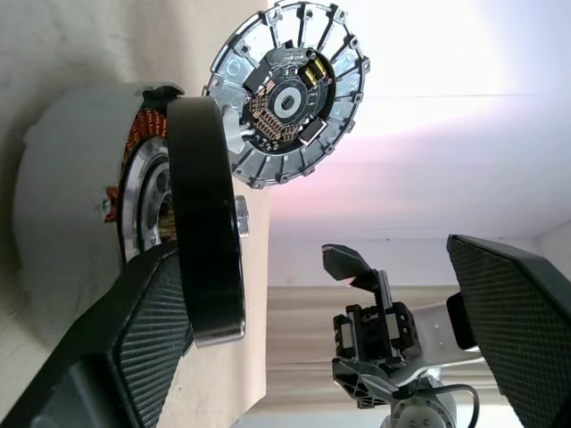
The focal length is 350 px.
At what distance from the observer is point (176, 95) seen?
0.367 feet

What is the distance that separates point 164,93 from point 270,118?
62 millimetres

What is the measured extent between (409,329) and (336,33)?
22.2cm

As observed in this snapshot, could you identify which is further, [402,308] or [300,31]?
[402,308]

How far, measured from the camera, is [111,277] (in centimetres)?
7.5

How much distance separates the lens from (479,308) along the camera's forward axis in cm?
8.5

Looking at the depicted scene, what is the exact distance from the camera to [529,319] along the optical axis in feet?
0.220

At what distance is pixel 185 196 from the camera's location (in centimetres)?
7.8

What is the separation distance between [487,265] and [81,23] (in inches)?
5.21

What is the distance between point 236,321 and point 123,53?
110 mm

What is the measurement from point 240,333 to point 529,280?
0.217 feet

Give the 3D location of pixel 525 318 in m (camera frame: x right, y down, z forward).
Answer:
(0.047, 0.020, 0.069)

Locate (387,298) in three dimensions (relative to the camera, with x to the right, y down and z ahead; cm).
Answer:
(8.3, 6.7, 28.8)

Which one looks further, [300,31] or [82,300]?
[300,31]

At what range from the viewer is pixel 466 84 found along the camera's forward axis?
96.0cm

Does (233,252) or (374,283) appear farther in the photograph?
(374,283)

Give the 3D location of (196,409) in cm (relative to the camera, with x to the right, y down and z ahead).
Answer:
(-5.9, 12.8, 23.3)

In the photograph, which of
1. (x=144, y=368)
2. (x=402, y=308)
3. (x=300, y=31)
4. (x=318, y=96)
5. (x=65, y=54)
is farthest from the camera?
(x=402, y=308)

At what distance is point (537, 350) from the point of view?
6.5cm

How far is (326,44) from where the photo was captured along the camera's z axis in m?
0.144

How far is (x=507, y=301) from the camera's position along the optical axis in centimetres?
7.4

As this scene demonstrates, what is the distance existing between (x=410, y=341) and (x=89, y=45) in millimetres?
271

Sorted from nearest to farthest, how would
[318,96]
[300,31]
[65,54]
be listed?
1. [65,54]
2. [300,31]
3. [318,96]
